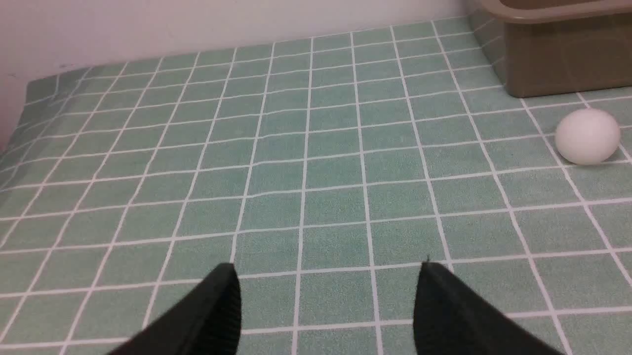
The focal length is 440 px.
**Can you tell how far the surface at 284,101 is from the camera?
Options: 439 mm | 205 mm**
439 mm

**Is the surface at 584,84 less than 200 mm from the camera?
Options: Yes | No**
No

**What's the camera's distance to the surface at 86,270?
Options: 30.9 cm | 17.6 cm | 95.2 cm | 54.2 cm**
30.9 cm

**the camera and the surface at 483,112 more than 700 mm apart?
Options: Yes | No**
No

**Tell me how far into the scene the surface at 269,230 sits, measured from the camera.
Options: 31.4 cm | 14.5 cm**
31.4 cm

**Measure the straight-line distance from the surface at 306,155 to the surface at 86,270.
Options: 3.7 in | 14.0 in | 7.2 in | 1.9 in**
7.2 in

